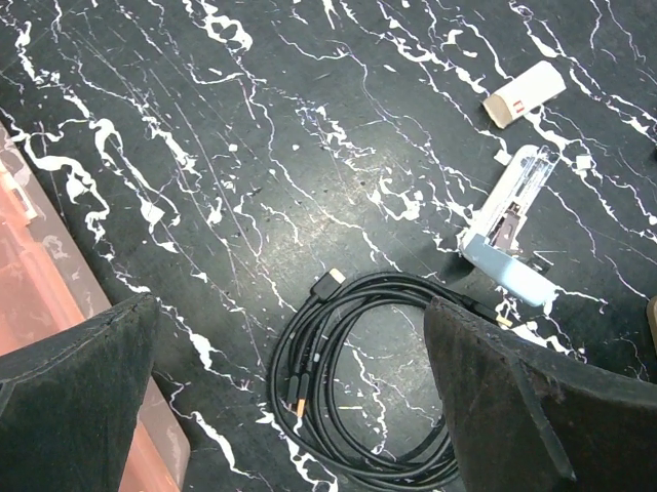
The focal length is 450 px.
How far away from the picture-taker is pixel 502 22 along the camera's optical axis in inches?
15.05

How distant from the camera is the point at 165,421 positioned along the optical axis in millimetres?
282

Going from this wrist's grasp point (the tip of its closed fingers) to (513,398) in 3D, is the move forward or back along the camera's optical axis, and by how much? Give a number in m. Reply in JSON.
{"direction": "back", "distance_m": 0.057}

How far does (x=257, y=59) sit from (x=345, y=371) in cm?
25.5

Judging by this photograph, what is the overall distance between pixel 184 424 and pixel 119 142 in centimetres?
21.9

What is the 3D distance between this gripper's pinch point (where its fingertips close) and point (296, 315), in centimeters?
18.2

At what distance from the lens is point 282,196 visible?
34.4cm

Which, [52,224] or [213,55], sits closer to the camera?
[52,224]

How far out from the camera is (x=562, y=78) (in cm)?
36.0

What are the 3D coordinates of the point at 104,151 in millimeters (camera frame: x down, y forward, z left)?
(-74, 332, 174)

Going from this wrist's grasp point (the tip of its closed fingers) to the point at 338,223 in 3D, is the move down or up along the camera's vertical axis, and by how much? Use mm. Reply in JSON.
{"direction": "up", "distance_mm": 36}

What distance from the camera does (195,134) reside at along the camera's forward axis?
1.121 ft

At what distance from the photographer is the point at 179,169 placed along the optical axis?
337 millimetres

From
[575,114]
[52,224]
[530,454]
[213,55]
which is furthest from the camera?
[575,114]

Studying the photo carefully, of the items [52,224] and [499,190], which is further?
[499,190]

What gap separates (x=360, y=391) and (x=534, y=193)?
201mm

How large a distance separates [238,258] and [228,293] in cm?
2.7

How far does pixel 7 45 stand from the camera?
1.094ft

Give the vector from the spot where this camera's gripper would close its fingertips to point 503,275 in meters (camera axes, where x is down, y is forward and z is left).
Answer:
(-0.003, 0.095, -0.106)

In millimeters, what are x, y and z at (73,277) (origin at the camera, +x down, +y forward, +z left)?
(23, 310, 186)

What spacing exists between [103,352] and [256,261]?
9.21 inches

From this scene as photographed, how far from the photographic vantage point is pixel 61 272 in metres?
0.311

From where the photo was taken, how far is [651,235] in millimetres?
373

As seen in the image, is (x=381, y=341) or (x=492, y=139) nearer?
(x=381, y=341)

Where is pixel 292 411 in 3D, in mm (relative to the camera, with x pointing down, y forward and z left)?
(122, 323, 27)

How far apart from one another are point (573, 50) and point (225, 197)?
0.316m

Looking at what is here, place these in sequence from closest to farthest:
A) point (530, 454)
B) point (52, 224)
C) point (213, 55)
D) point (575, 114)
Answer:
point (530, 454), point (52, 224), point (213, 55), point (575, 114)
